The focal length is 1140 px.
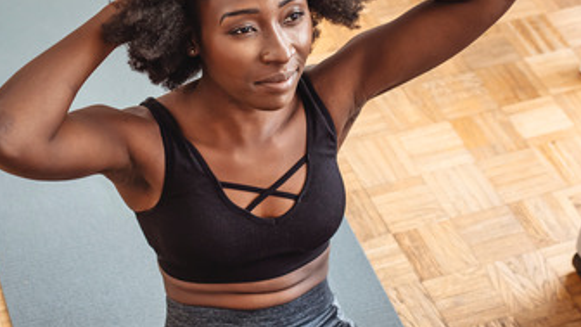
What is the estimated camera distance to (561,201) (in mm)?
2317

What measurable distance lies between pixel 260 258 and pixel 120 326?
23.1 inches

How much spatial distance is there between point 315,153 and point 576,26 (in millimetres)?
1426

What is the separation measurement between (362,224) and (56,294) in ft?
1.99

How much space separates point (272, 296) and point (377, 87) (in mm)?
316

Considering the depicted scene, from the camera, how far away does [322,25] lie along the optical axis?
2674 millimetres

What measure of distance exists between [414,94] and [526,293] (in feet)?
1.89

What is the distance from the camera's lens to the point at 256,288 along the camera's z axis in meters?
1.52

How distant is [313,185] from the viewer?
149cm

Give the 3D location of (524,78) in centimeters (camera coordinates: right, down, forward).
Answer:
(52, -19, 260)

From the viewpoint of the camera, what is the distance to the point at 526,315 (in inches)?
82.5

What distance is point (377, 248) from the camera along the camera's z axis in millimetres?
2190

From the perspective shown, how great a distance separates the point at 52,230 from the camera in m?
2.15

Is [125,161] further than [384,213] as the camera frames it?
No

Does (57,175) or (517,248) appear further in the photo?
(517,248)

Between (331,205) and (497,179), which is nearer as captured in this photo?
(331,205)

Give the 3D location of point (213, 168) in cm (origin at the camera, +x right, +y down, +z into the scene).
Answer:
(-10, 1, 145)

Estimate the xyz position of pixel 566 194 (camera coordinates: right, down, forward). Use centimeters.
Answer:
(56, 6, 233)

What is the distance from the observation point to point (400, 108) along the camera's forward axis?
249cm

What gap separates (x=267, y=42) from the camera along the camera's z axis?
4.34ft

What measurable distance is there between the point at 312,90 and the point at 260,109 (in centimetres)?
12
